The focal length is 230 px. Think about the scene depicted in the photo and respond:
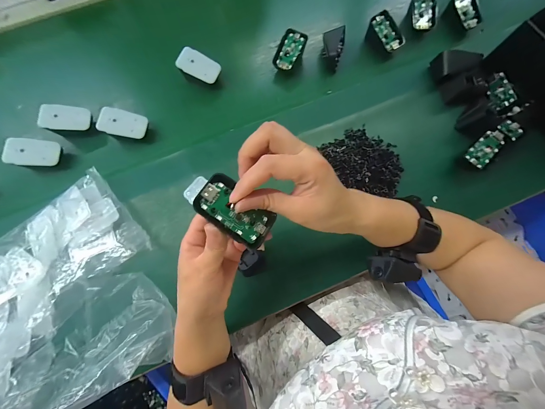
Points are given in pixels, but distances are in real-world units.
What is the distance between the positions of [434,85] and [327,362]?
478 millimetres

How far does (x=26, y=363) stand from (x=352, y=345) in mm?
405

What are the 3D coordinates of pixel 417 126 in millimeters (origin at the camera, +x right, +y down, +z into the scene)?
(259, -140, 414)

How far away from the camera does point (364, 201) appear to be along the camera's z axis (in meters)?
0.227

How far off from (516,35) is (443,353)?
0.485 metres

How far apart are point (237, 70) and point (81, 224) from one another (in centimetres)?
63.8

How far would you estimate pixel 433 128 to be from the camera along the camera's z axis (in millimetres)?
408

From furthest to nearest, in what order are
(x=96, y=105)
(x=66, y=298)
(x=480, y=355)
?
(x=96, y=105) > (x=66, y=298) > (x=480, y=355)

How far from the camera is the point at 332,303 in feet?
1.171

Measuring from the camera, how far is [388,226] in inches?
9.10

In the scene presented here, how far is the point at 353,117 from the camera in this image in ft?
1.368

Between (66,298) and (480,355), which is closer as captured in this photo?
(480,355)

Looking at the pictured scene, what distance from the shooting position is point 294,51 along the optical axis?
1.338ft

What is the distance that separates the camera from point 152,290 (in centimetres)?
29.7

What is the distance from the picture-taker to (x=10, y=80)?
0.498 meters

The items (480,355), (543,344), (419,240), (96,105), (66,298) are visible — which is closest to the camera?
(543,344)

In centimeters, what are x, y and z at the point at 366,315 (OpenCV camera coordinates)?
(13.3, 15.8, 32.8)

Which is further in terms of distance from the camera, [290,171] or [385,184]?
[385,184]

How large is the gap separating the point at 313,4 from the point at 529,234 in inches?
39.13

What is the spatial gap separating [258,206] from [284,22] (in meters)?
0.927

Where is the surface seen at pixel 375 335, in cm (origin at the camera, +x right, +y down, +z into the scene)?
(10.4, 13.2, 23.2)

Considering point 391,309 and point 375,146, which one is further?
point 375,146

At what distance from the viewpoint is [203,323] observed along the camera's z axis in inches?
9.15
